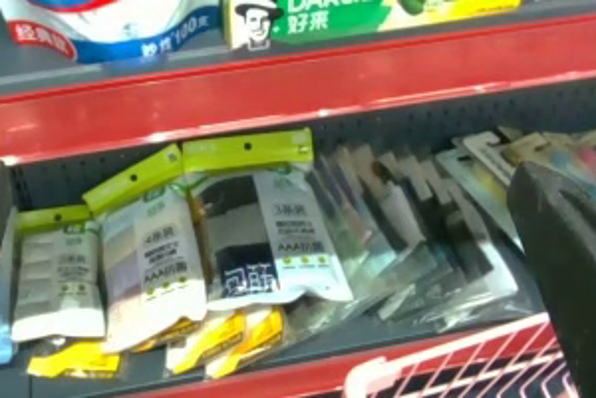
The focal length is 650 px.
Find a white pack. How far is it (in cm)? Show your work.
Position in the image: (56, 295)
Edge pixels: (19, 275), (96, 271)
Span in the image = √((96 − 19)² + (275 − 271)²) = 77 px
Physical span ≈ 8.2 cm
Depth = focal length × physical span ÷ span in the image = 650 × 8.2 ÷ 77 = 69.2 cm
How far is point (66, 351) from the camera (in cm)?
67.4
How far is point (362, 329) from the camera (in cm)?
67.7
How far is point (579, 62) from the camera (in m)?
0.395
